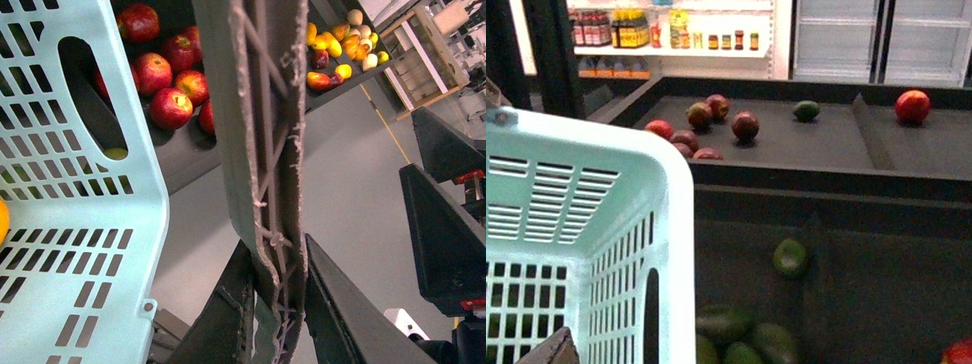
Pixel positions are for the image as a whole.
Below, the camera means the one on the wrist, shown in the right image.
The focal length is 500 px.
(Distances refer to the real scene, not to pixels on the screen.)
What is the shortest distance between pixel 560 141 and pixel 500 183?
0.070 metres

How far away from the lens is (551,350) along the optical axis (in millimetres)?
89

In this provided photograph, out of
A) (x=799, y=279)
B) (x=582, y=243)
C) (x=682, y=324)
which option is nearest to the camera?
(x=682, y=324)

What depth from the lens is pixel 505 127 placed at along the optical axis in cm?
28.6

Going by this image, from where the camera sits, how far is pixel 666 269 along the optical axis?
0.296m

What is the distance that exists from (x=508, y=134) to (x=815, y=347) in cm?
51.0

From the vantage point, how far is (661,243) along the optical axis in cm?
30.8

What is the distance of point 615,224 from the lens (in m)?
0.398

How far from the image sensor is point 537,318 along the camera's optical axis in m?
0.452

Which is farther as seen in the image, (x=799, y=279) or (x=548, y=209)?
(x=799, y=279)

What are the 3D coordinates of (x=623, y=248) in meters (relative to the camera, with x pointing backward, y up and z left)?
(-0.382, -0.051, 0.082)

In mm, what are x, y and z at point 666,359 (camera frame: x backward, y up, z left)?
(-281, -104, 36)

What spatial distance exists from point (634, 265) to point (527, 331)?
17.5 centimetres

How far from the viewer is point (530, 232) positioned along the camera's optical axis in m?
0.417

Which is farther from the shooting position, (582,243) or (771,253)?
(771,253)

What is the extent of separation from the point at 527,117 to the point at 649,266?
0.121 m

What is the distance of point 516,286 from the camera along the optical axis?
0.460m
